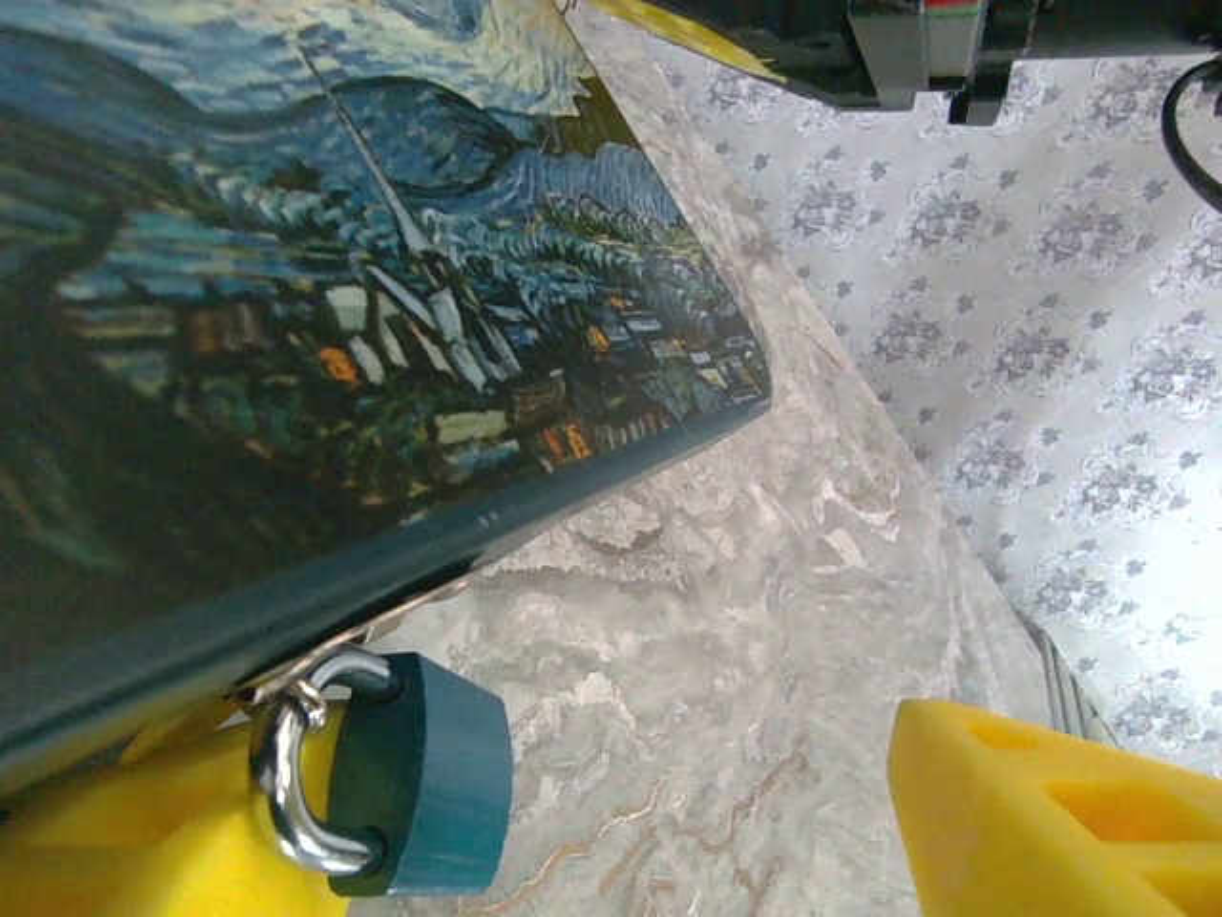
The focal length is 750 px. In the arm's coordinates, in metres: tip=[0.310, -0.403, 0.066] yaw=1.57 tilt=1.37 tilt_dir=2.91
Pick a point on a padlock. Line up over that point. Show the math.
Padlock: at (411, 793)
Going straight down, the gripper lands at: (398, 841)
Gap right in the picture ≈ -0.025 m
Gap up in the picture ≈ -0.012 m, after correcting for the viewing angle (in raw pixels, the point is above the landing spot)
Picture right, in the arm's axes = (cos(yaw), sin(yaw)) = (cos(1.57), sin(1.57)) = (0.001, 1.000)
Picture up, in the arm's axes = (-sin(yaw), cos(yaw)) = (-1.000, 0.001)
Move = gap right × picture right + gap up × picture up = -0.025 × (0.001, 1.000) + (-0.012) × (-1.000, 0.001) = (0.012, -0.025) m
New position = tip + move = (0.310, -0.403) + (0.012, -0.025) = (0.322, -0.428) m
Length of the move = √(0.012² + (-0.025)²) = 0.028 m
Lined up before moving (within 0.02 m)? 0.028 ≥ 0.02, so no
